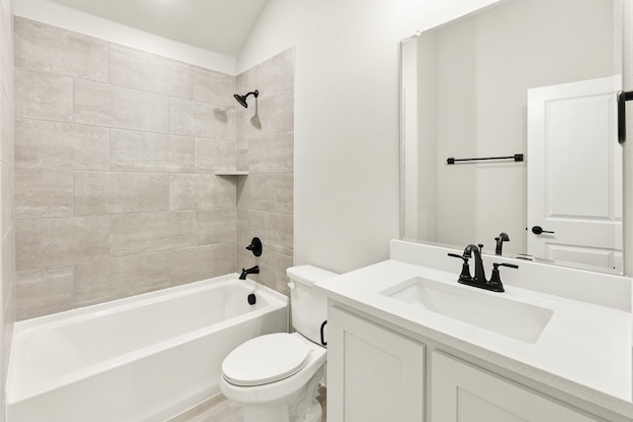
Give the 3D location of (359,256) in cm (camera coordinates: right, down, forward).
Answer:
(24, 26, 178)

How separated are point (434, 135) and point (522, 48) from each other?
0.44 meters

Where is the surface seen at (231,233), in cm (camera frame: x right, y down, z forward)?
(-74, 20, 276)

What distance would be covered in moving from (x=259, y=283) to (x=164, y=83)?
1675 mm

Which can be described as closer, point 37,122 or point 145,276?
point 37,122

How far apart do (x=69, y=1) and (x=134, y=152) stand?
945mm

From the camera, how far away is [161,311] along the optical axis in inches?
90.3

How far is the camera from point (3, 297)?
3.69 feet

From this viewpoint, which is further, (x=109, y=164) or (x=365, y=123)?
(x=109, y=164)

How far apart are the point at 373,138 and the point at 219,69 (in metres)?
1.68

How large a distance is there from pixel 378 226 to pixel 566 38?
104cm

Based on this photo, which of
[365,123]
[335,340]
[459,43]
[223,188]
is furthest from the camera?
[223,188]

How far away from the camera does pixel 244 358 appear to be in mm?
1524

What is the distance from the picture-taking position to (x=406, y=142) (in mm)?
1528

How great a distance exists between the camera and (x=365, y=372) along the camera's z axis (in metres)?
1.03

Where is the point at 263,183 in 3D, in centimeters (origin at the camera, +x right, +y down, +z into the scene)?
(-42, -21, 246)

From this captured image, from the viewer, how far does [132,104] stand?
2193 mm

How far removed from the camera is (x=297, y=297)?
6.23 ft

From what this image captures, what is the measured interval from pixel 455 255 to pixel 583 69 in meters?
0.77

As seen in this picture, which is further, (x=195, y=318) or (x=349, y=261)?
(x=195, y=318)

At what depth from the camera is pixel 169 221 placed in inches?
94.6

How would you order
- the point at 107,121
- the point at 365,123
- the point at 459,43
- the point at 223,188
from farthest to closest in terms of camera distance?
1. the point at 223,188
2. the point at 107,121
3. the point at 365,123
4. the point at 459,43

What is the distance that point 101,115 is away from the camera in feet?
6.80
